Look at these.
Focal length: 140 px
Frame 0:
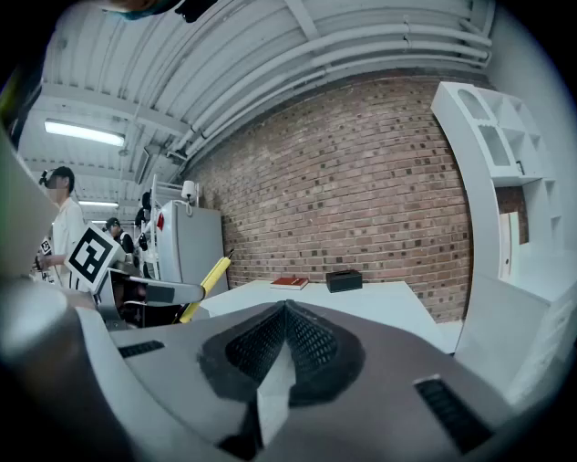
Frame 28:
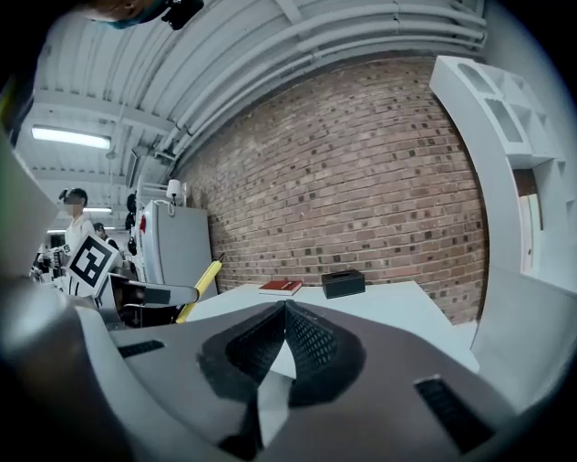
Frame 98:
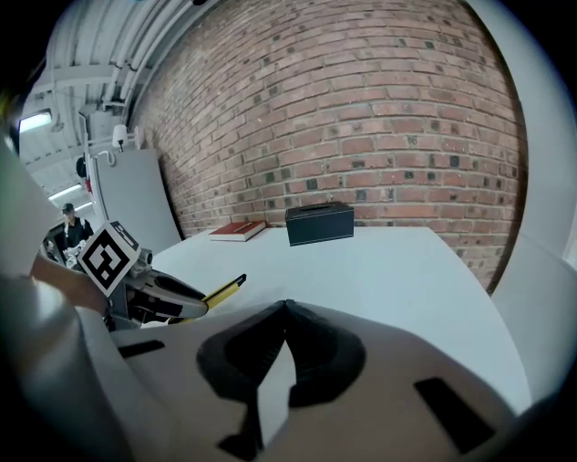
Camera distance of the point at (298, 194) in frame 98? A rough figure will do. Approx. 0.54 meters.
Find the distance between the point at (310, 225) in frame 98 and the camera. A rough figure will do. Approx. 0.39 meters.
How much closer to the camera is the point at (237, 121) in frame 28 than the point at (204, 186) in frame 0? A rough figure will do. 0.53 meters.
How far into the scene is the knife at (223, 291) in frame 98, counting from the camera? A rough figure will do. Approx. 0.20 meters.
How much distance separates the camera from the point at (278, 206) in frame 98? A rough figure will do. Approx. 0.60 meters.
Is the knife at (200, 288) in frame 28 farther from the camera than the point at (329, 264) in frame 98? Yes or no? No.
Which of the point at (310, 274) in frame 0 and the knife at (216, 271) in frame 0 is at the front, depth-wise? The knife at (216, 271) in frame 0.
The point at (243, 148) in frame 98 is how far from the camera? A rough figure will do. Approx. 0.55 meters.
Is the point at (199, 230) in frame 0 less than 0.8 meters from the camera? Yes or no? No.
